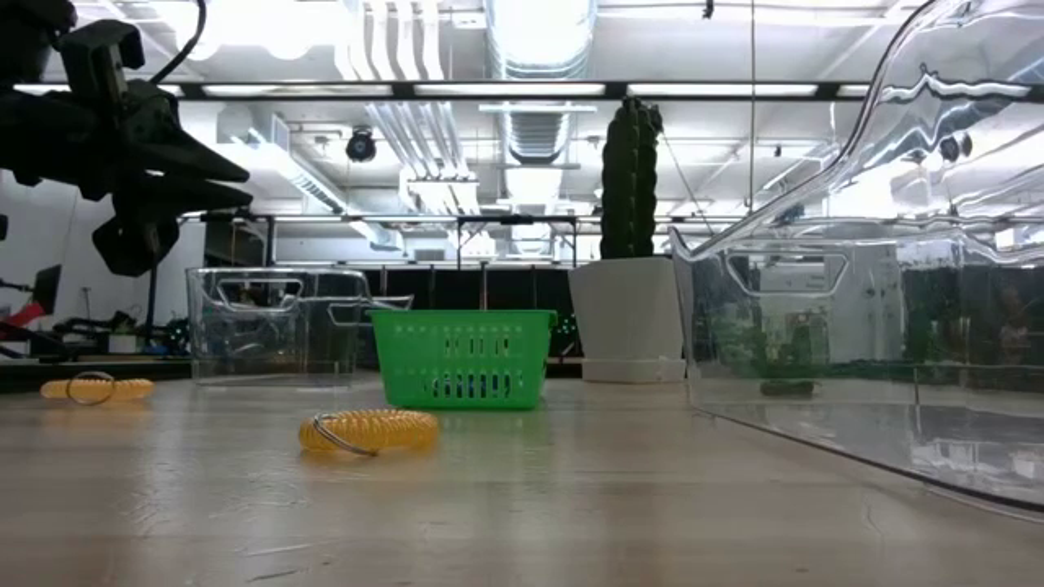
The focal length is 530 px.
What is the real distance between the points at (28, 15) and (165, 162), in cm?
14.0
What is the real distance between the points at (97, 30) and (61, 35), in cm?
9.9
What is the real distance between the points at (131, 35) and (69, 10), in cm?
10.8
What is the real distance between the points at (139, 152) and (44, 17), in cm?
13.0
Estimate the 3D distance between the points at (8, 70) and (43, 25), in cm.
4.0
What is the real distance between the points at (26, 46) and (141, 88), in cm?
6.8
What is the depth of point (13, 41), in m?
0.36
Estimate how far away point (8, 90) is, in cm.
36.6
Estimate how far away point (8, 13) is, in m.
0.36
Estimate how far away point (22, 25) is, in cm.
36.7
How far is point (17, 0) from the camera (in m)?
0.36
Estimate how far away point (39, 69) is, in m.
0.38
